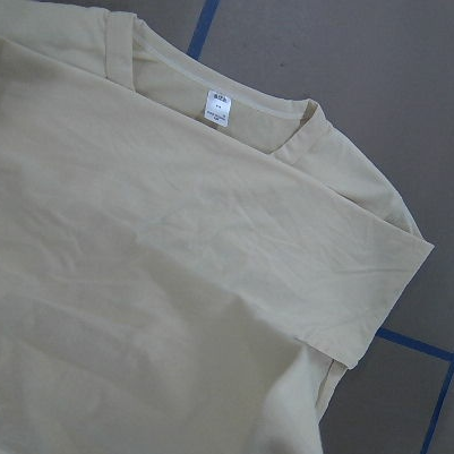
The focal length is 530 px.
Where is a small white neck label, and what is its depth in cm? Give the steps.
Position in the image: (219, 102)
Endpoints: (215, 122), (220, 93)
Size in pixels = sqrt((220 - 215)^2 + (122 - 93)^2) = 29 px
Physical size: about 2.4 cm
Depth = focal length * physical size / size in pixels = 530 * 2.4 / 29 = 43.9 cm
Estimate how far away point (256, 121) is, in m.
0.442
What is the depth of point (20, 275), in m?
0.359
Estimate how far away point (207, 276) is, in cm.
43.2
